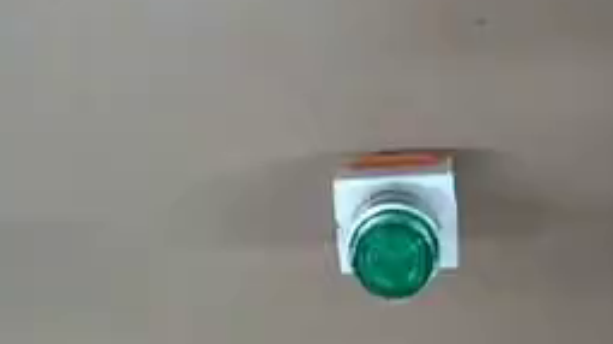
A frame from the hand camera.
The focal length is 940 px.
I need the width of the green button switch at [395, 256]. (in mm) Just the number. 24
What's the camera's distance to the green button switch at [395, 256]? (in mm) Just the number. 260
